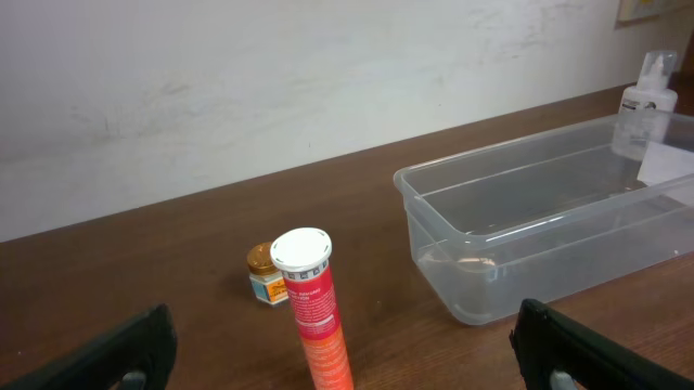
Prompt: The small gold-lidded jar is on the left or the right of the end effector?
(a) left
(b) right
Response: (a)

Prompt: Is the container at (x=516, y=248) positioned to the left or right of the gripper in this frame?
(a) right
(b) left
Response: (a)

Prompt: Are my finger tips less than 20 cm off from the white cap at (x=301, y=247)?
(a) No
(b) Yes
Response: (b)

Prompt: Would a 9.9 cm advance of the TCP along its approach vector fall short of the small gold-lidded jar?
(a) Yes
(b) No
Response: (a)

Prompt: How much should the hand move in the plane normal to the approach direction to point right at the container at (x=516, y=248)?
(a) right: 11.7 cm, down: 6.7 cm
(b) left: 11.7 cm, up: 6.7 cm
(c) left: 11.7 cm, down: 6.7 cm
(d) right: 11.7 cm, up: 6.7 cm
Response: (a)

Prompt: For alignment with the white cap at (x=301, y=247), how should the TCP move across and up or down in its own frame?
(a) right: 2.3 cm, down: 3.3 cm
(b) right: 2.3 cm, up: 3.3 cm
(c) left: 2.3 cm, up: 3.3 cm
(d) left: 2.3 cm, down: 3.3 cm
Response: (d)

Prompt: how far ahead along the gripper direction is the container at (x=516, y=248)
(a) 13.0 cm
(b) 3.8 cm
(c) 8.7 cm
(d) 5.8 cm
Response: (a)

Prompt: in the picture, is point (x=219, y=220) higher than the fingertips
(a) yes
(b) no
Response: (a)

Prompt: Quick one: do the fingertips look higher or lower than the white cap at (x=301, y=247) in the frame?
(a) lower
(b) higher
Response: (a)

